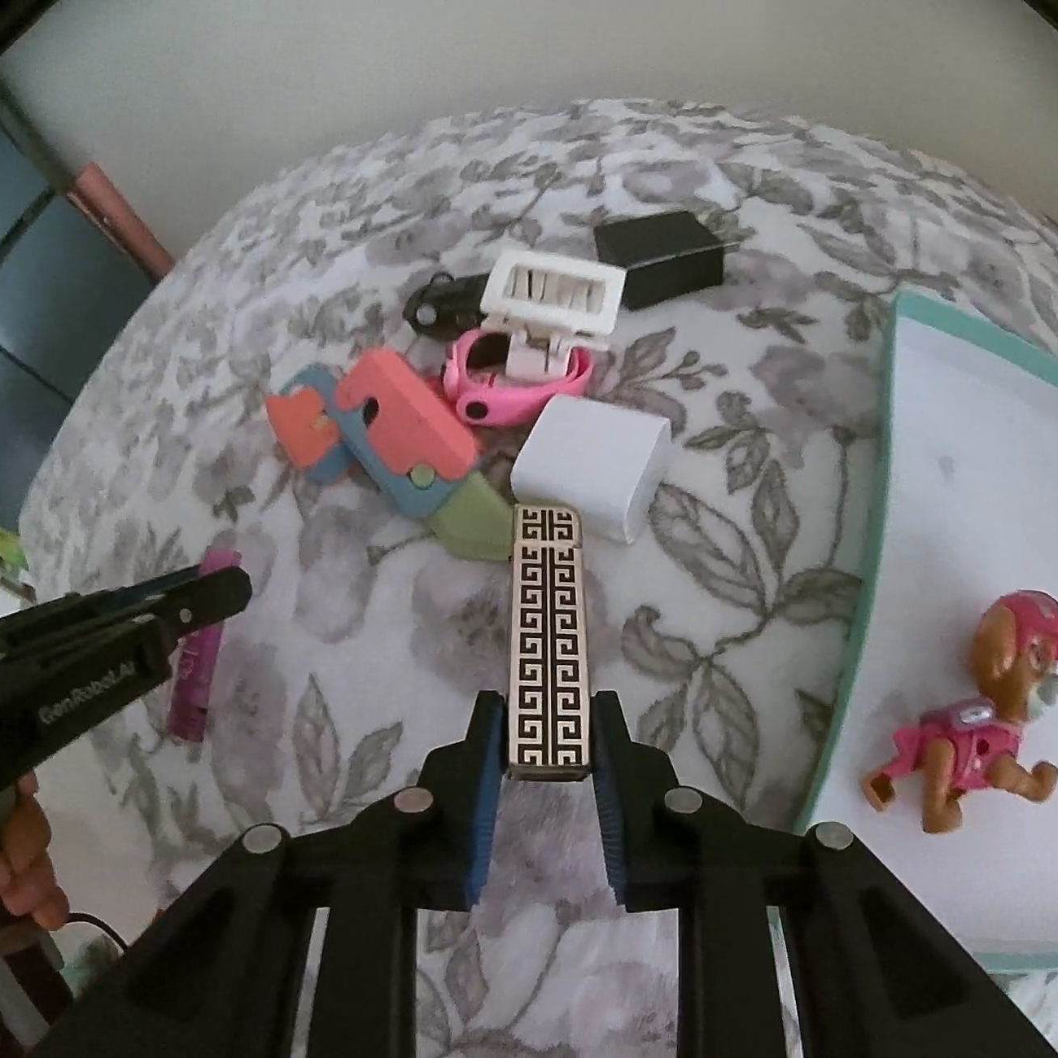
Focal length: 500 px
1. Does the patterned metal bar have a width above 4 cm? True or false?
false
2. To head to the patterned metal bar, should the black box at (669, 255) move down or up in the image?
down
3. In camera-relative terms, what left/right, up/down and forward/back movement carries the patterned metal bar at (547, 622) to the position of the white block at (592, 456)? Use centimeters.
1.5 to the right, 4.9 up, 3.0 forward
